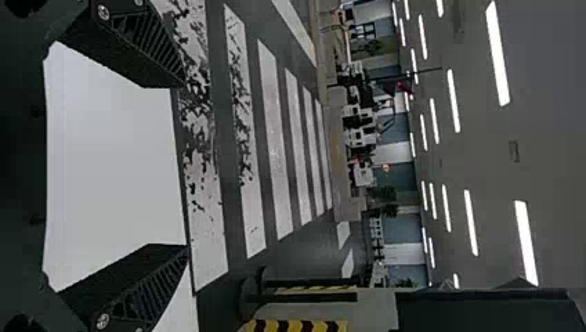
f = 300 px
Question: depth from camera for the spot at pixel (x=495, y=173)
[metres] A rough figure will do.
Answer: About 4.20 m.

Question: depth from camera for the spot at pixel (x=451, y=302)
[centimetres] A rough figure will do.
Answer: That's 138 cm.

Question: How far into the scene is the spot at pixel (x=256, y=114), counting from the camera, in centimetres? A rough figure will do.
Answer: It's about 307 cm away.

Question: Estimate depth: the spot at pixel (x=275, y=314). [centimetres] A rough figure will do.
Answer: Close to 241 cm.

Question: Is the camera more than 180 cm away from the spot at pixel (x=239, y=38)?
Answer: Yes

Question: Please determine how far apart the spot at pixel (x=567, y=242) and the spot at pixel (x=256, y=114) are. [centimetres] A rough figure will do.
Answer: That's roughly 313 cm.

